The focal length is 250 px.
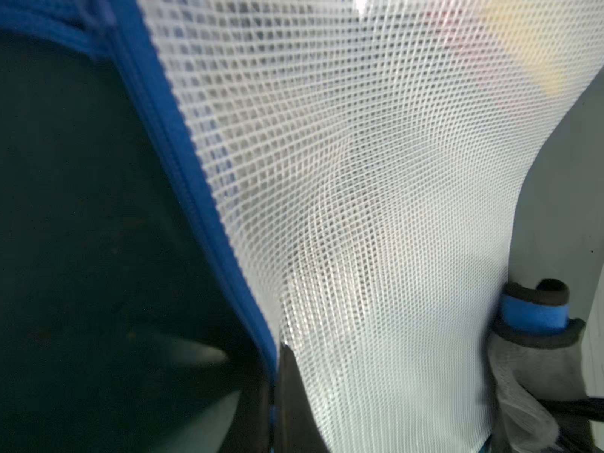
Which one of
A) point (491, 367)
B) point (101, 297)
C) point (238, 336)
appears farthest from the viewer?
point (491, 367)

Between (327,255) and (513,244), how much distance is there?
0.170m

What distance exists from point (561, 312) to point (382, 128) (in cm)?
18.3

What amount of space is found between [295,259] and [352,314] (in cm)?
4.1

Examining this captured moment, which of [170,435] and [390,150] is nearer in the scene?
[170,435]

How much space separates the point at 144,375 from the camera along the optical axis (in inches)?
2.75

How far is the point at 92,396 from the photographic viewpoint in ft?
0.206

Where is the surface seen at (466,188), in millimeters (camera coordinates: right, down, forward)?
(87, -19, 144)

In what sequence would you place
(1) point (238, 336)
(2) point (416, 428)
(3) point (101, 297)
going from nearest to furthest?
(3) point (101, 297) → (1) point (238, 336) → (2) point (416, 428)

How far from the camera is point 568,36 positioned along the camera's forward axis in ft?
0.437

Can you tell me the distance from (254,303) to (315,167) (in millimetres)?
47

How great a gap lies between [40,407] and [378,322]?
12.3cm

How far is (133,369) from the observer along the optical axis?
68 millimetres

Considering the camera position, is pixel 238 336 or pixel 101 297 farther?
pixel 238 336

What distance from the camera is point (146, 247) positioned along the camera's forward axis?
64 mm

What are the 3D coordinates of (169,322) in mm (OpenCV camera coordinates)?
(-39, 26, 72)

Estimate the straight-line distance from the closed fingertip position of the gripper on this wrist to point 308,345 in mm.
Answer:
14

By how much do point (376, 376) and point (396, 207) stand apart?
0.081 m

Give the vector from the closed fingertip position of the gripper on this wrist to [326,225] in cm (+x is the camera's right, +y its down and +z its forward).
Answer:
(1.8, -4.9, 0.1)

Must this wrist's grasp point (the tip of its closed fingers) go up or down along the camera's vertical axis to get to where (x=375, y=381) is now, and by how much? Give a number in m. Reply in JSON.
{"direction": "down", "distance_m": 0.025}

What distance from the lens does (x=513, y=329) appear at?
0.628 feet

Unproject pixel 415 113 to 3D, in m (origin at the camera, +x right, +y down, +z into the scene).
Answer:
(0.045, -0.043, 0.106)

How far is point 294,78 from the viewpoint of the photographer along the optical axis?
2.82 inches

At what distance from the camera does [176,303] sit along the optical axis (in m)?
0.072

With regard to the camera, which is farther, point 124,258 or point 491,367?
point 491,367

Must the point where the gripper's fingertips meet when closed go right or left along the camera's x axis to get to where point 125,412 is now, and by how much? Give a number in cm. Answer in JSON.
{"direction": "left", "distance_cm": 4.1}

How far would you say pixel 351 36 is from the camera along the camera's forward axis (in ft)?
0.254
